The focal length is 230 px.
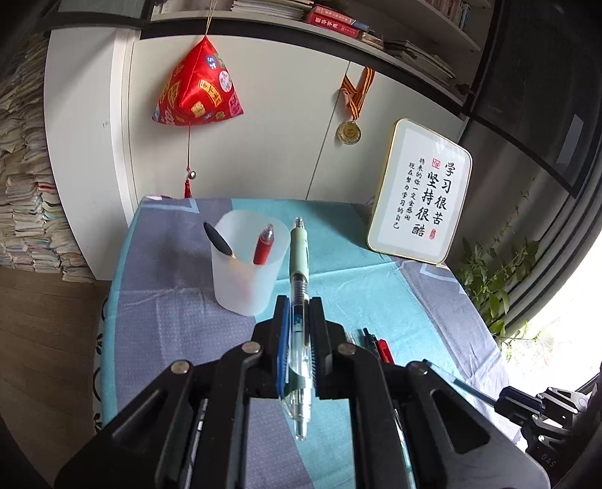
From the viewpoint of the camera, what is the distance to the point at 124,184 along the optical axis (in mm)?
464

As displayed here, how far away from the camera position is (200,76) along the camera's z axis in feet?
0.959

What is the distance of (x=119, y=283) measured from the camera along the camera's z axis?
21.7 centimetres

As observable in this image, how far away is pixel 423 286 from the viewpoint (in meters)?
0.359

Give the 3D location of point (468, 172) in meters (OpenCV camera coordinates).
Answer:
(0.331, -0.146, 0.357)

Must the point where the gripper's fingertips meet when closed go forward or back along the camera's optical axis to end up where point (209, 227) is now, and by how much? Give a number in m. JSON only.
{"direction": "forward", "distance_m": 0.036}

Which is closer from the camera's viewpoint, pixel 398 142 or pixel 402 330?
pixel 402 330

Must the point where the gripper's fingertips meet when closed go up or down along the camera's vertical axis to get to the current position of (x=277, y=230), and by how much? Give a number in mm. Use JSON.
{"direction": "up", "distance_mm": 49}

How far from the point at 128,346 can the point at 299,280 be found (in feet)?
0.669

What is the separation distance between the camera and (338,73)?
1.467ft

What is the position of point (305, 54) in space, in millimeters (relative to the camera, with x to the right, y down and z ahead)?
(7, -439, 397)

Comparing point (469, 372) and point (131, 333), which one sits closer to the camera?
point (131, 333)

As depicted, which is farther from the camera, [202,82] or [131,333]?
[202,82]

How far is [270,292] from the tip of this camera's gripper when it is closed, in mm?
116

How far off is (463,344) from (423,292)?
11.9 centimetres

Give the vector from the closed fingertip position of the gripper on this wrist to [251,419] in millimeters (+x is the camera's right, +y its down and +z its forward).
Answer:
(-47, 127, 35)

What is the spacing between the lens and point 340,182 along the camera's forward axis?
0.699 m

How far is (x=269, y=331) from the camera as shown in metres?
0.093

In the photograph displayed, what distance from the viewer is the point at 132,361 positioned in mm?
164

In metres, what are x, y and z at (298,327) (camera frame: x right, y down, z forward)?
(-0.002, 0.041, 0.111)

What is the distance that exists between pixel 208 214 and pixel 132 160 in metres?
0.349

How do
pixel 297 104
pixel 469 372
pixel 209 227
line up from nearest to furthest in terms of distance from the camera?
pixel 209 227 < pixel 469 372 < pixel 297 104

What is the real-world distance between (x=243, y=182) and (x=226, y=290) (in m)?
0.453

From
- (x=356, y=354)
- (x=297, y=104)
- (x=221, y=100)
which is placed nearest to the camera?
(x=356, y=354)

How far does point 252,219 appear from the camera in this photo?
229 mm

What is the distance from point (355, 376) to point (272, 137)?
575mm

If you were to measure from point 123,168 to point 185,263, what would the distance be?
421mm
